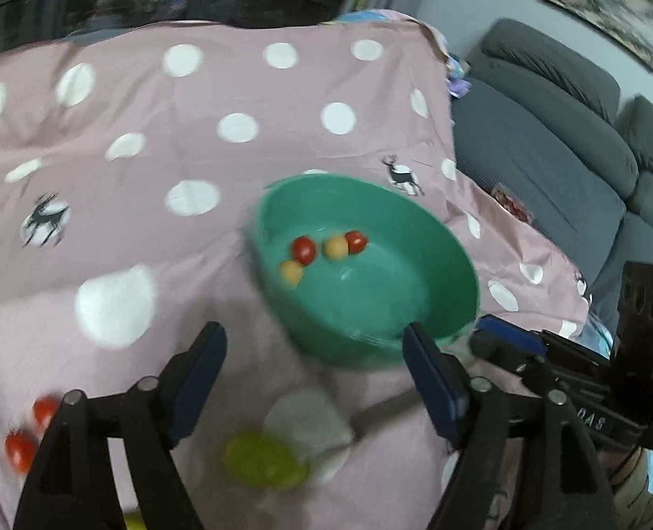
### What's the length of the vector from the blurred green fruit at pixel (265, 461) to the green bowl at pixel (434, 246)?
26.2 cm

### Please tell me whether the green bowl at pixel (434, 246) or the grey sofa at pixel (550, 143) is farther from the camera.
the grey sofa

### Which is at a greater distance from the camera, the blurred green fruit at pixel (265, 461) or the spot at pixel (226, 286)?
the spot at pixel (226, 286)

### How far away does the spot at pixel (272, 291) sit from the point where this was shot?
19.8 cm

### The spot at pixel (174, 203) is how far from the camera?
30.0 cm

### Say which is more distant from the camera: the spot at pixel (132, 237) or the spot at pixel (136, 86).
the spot at pixel (136, 86)

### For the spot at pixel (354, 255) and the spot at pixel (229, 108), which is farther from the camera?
the spot at pixel (229, 108)

